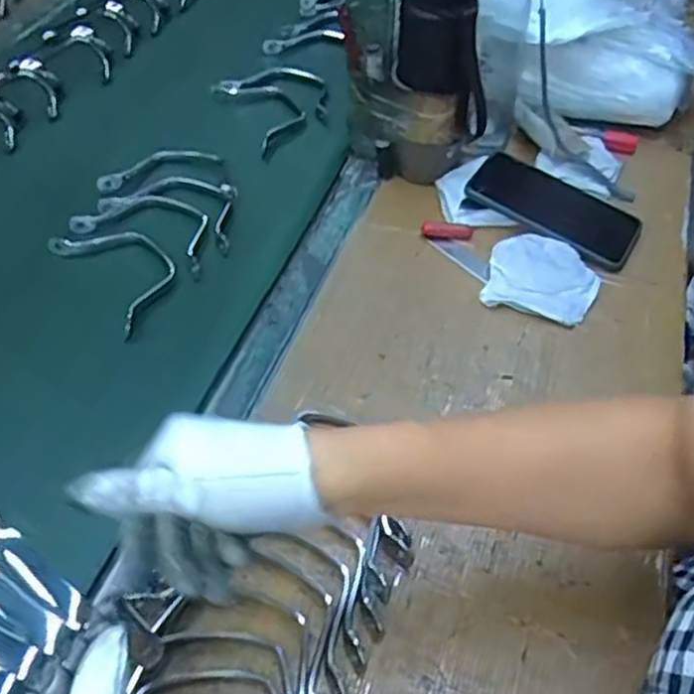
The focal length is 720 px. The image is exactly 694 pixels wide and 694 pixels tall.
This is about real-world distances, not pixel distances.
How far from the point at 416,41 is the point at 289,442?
0.45m

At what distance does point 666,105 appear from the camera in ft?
2.58

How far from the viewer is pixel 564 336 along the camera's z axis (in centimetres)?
61.5

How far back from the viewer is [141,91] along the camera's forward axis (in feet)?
2.96

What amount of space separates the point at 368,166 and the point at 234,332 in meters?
0.24

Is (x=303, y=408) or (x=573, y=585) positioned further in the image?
(x=303, y=408)

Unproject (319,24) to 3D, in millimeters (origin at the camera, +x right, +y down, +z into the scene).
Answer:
(-38, -438, 978)

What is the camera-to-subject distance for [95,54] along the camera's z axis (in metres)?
0.89

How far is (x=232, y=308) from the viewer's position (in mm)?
666

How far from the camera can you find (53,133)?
0.84 m

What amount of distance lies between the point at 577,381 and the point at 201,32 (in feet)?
2.40

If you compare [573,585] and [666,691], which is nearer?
[666,691]

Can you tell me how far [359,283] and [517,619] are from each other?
0.31 meters

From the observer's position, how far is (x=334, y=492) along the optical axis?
0.35 metres

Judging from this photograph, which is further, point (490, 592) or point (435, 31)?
point (435, 31)

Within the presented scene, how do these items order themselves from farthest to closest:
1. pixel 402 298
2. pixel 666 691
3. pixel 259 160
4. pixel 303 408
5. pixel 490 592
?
1. pixel 259 160
2. pixel 402 298
3. pixel 303 408
4. pixel 490 592
5. pixel 666 691

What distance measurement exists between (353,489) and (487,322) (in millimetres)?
308

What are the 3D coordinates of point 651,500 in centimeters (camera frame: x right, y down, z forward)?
(16.0, 8.1, 38.0)

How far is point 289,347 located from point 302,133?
0.32 meters

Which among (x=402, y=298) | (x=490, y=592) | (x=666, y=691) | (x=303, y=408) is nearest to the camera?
(x=666, y=691)

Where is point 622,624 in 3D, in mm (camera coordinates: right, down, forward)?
(176, 177, 463)

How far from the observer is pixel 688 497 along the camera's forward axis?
0.37 m

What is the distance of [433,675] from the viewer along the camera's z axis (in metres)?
0.44
